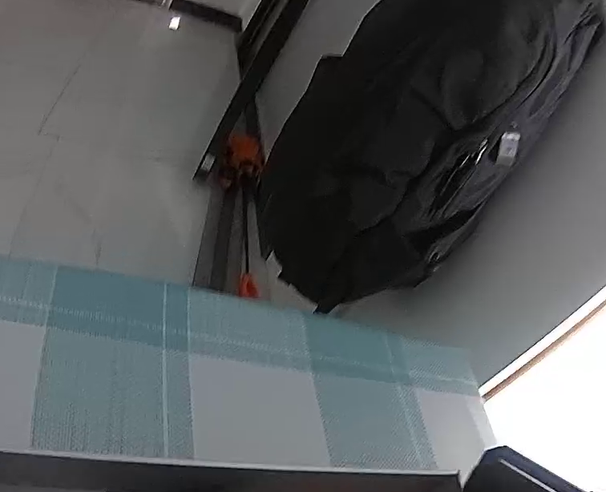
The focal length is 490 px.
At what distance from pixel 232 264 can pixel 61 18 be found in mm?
1335

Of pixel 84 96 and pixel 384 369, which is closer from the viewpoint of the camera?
pixel 384 369

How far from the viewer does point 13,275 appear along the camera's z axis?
0.695 feet

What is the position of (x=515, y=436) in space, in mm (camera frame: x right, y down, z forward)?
(270, 222, 543)

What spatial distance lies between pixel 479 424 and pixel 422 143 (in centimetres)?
24.3

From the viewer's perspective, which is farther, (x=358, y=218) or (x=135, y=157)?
(x=135, y=157)

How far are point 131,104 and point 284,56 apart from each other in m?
0.424

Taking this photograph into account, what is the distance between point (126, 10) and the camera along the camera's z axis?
1.890 metres

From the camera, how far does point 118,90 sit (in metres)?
1.303

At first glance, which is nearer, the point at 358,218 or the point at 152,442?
the point at 152,442

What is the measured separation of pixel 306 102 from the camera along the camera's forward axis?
58.2 centimetres

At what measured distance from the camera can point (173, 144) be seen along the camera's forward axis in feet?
3.942

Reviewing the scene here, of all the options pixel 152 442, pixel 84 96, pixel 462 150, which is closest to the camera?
pixel 152 442

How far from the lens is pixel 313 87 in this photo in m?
0.591

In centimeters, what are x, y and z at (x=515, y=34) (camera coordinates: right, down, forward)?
(16.9, -18.3, 35.4)

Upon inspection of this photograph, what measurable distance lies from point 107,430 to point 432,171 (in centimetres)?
34.7

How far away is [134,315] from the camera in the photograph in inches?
9.15

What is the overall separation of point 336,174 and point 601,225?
9.88 inches

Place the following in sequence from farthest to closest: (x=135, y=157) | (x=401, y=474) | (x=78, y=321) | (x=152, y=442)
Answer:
(x=135, y=157), (x=78, y=321), (x=152, y=442), (x=401, y=474)

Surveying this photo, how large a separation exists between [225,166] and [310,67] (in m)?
0.296

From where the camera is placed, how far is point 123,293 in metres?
0.239

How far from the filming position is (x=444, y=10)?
0.414 metres

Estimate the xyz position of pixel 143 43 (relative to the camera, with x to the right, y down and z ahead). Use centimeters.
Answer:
(-55.1, -77.5, 165.1)
